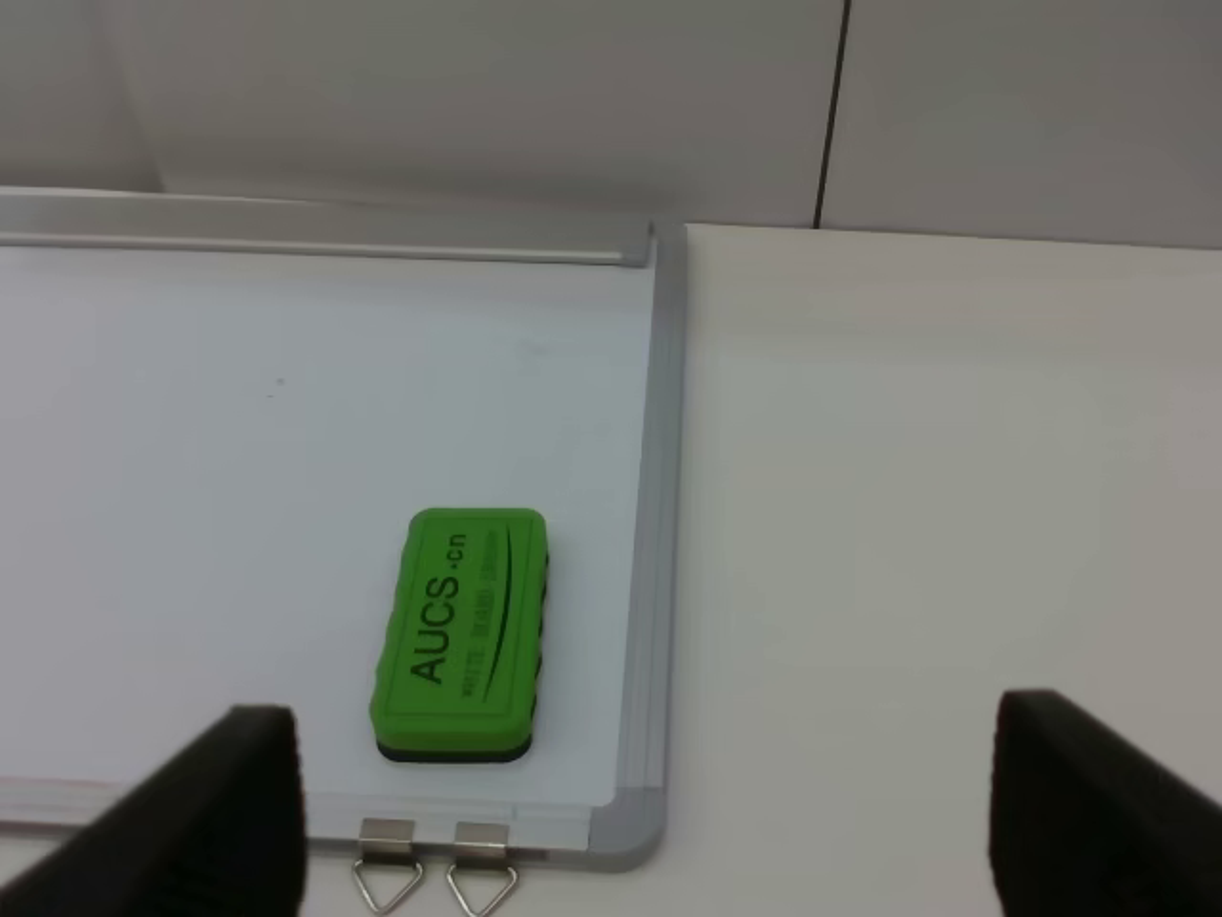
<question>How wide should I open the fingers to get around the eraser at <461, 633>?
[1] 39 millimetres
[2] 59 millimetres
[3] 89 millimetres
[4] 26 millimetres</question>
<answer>2</answer>
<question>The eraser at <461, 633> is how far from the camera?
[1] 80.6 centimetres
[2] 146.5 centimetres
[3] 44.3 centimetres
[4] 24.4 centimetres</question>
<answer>3</answer>
